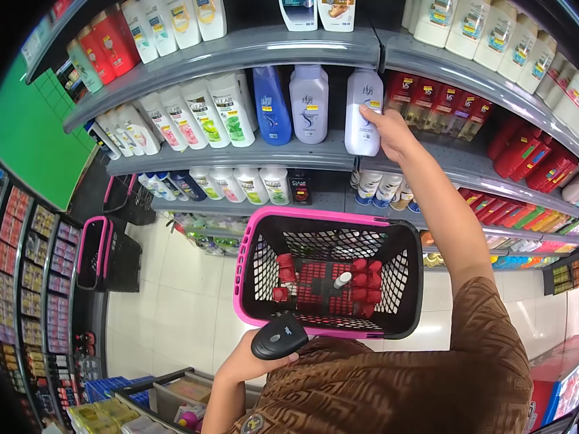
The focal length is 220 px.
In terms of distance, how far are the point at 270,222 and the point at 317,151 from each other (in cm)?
33.7

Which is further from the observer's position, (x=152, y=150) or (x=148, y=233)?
(x=148, y=233)

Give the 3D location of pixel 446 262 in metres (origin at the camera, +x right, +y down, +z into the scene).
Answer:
(0.283, 0.080, 0.324)

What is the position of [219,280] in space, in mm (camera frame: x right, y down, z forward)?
(-533, 465, 1561)

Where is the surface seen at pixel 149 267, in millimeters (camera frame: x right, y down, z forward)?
(-1253, 416, 1645)

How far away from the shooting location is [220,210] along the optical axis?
98.6 cm

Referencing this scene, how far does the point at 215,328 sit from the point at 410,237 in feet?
4.76

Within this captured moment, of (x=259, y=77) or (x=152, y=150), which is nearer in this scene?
(x=259, y=77)

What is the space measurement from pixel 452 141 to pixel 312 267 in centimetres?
83.1

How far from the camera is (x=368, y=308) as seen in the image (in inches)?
29.58

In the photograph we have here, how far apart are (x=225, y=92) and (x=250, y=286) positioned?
579mm

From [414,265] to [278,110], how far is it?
1.950 feet

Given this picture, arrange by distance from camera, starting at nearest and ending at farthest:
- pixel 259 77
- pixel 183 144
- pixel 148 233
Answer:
1. pixel 259 77
2. pixel 183 144
3. pixel 148 233

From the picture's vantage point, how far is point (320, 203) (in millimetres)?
828

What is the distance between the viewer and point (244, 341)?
0.33m

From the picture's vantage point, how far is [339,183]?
2.743 feet

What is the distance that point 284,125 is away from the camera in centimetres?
47.8

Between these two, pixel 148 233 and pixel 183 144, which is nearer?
pixel 183 144

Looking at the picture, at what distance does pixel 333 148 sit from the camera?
51.0cm

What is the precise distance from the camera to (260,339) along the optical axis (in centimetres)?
30.9

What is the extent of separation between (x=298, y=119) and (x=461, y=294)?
462mm

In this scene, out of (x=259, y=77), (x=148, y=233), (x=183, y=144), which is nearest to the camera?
(x=259, y=77)

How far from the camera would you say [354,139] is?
41.7cm
